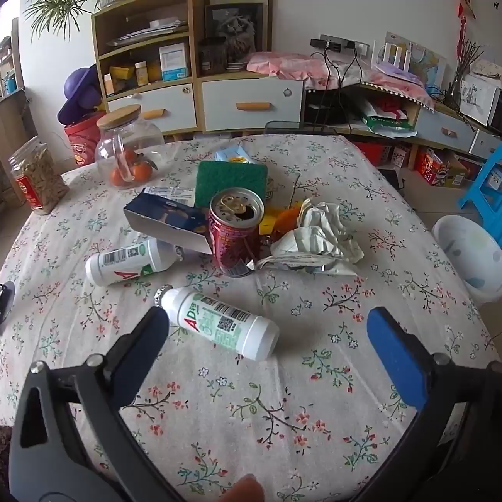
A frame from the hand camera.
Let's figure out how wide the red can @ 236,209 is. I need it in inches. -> Approximately 1.7 in.
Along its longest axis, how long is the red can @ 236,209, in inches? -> Approximately 3.5 in.
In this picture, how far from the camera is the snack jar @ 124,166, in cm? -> Approximately 28.5 cm.
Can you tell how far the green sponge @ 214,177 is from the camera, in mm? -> Approximately 274 mm.
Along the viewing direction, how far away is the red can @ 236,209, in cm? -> Approximately 20.7 cm.
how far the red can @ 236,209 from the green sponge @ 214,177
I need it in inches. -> Approximately 3.6 in.
